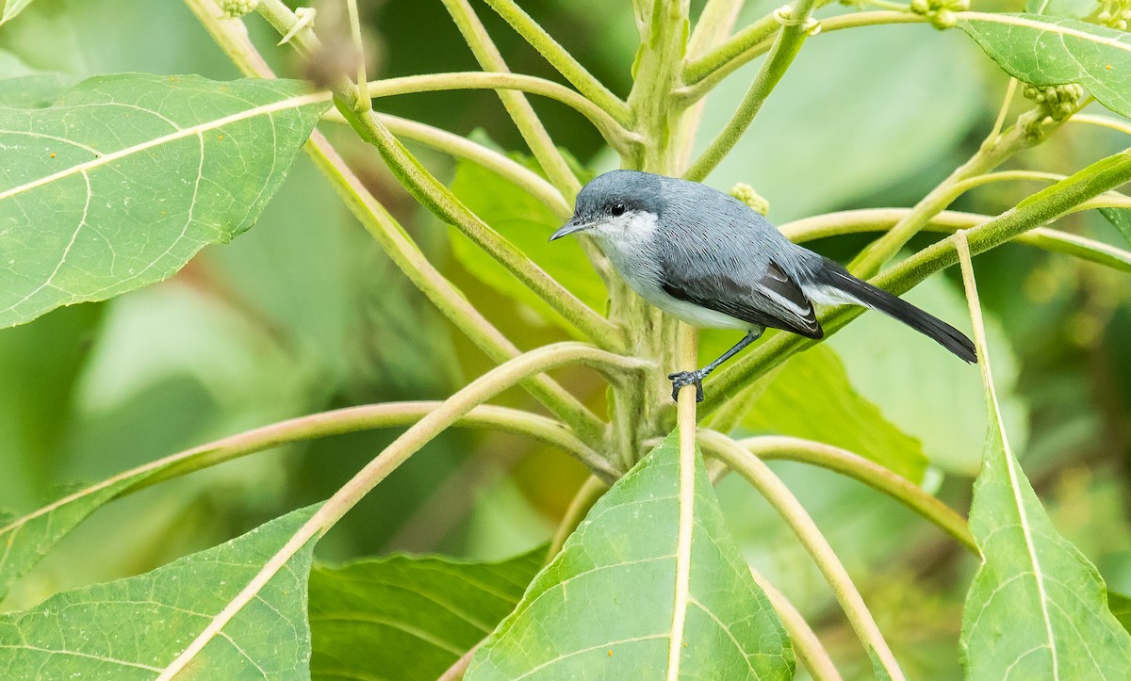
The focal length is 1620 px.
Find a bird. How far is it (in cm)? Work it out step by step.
Location: (723, 265)
Edge pixels: (573, 210), (974, 360)
Apparent size = sqrt((974 - 573)**2 + (360 - 210)**2) = 428 px
True size ~ 11.2 cm
Depth = focal length * true size / apparent size = 1620 * 11.2 / 428 = 42.4 cm
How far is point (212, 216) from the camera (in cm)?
30.4
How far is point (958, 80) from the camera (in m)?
0.504
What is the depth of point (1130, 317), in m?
0.556
